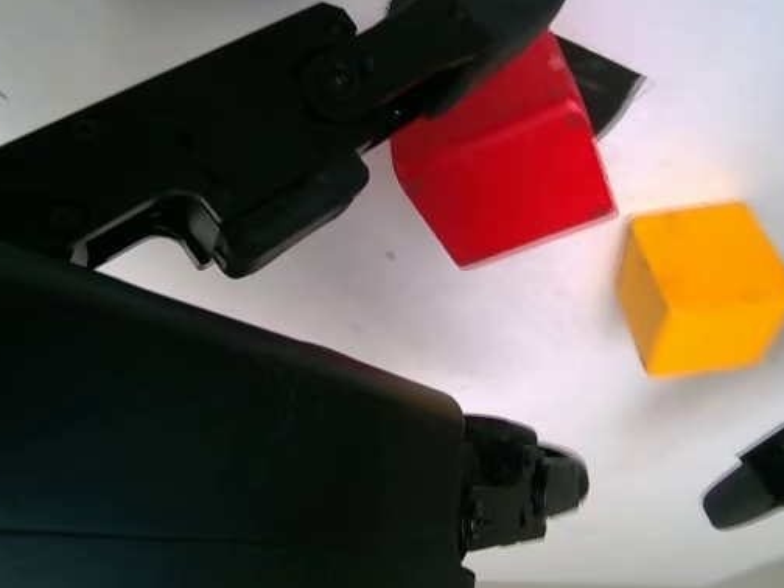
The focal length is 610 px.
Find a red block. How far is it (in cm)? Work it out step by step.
Pixel: (501, 164)
Edge pixels: (414, 205), (588, 119)
Apparent span = sqrt((588 - 414)^2 + (205 - 119)^2) = 194 px
Real span ≈ 4.8 cm
Distance from the camera = focal length * real span / apparent span = 610 * 4.8 / 194 = 15.1 cm
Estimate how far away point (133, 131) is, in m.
0.076
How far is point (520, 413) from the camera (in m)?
0.378
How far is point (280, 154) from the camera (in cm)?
8.4
